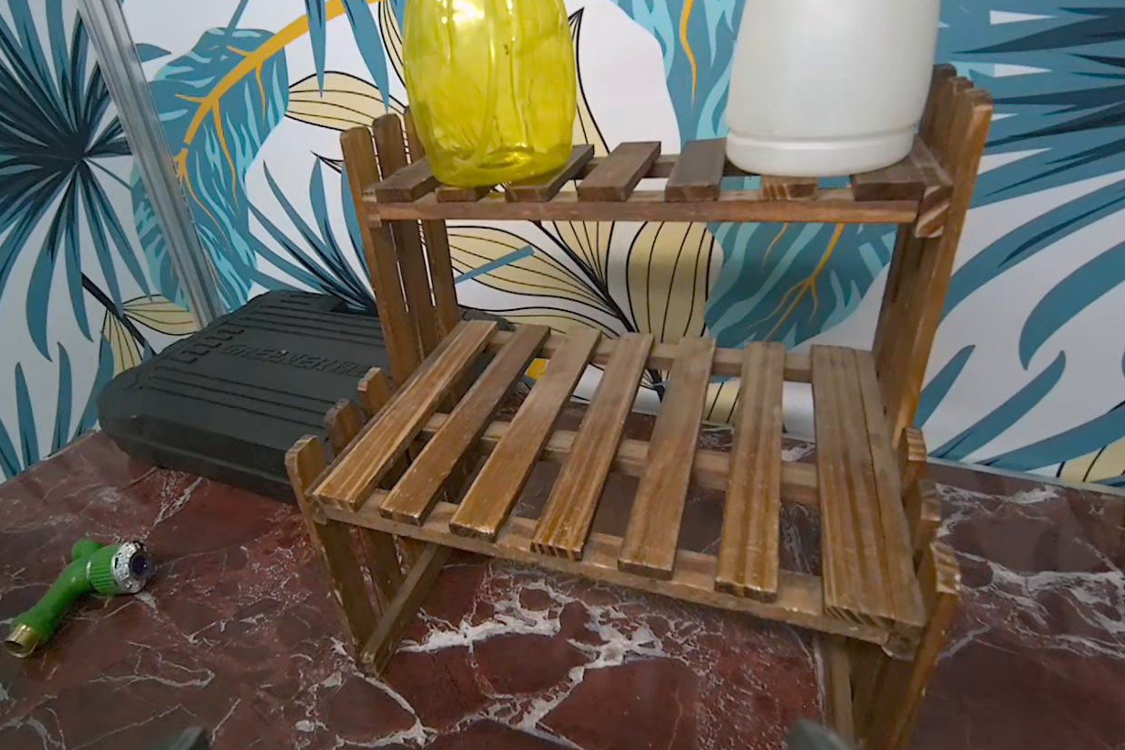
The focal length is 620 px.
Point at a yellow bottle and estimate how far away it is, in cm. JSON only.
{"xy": [488, 54], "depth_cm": 29.6}
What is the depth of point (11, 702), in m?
0.43
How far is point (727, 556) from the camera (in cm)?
26.8
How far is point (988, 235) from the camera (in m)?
0.47
